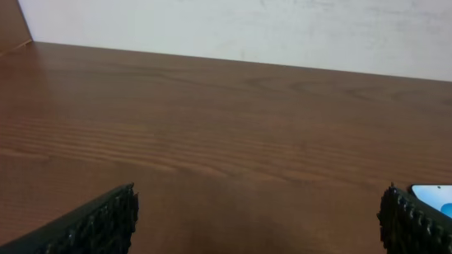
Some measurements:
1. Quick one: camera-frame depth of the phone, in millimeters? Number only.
304
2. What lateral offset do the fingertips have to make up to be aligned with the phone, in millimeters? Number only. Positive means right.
218
